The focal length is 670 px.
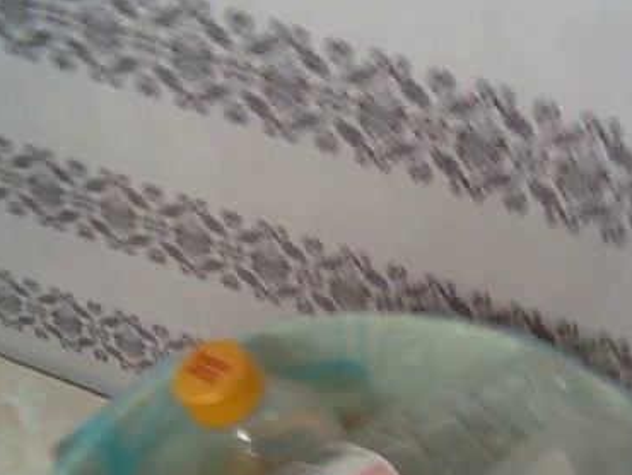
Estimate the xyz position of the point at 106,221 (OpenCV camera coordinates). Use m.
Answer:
(-0.153, -0.011, 0.523)

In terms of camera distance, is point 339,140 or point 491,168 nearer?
point 491,168

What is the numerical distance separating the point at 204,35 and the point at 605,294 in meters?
0.285

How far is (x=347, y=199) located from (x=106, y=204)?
189 mm

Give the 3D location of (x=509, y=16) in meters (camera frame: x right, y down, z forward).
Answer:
(0.098, -0.111, 0.339)

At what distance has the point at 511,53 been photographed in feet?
1.140

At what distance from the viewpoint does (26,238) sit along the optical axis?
22.28 inches

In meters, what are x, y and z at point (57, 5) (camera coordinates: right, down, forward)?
(-0.154, -0.138, 0.440)

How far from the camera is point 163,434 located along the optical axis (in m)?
0.265

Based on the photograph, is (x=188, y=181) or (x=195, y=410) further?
(x=188, y=181)

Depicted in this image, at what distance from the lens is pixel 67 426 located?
597 millimetres

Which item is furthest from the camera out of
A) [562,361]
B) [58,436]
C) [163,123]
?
[58,436]

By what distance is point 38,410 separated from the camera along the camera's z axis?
1.998 ft

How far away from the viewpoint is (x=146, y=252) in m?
0.525

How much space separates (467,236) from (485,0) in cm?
13.8

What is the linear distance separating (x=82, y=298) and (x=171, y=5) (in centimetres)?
27.3

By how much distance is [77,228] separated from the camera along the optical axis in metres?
0.539

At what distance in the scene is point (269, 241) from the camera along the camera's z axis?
0.475m

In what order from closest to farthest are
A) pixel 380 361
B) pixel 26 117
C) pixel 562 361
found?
1. pixel 562 361
2. pixel 380 361
3. pixel 26 117

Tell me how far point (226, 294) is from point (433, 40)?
0.824 ft

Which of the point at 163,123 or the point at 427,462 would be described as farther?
the point at 163,123

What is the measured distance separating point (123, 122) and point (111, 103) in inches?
0.53

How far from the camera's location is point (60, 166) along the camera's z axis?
510 millimetres
